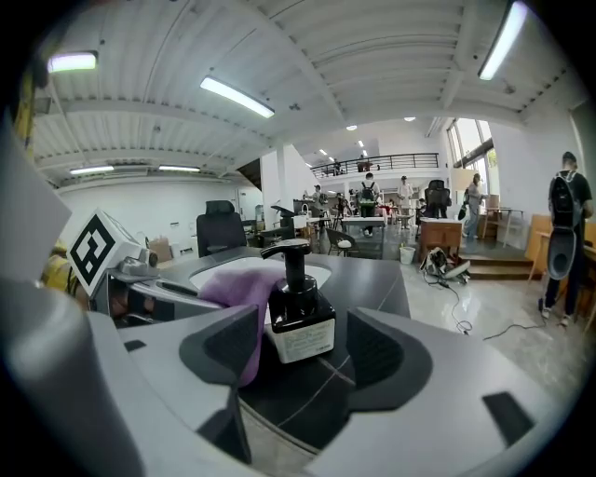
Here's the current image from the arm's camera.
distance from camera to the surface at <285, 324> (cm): 13
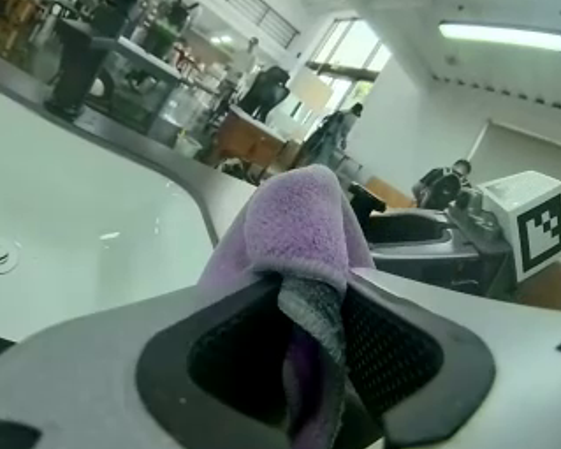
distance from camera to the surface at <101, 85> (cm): 142
